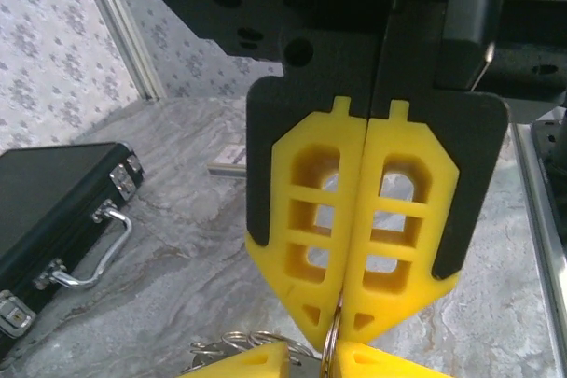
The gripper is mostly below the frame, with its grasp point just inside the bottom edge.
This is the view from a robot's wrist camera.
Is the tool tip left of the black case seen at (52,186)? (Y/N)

N

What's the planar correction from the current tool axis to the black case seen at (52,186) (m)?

left 0.288, down 0.067

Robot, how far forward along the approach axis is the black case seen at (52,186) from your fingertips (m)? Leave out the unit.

0.316

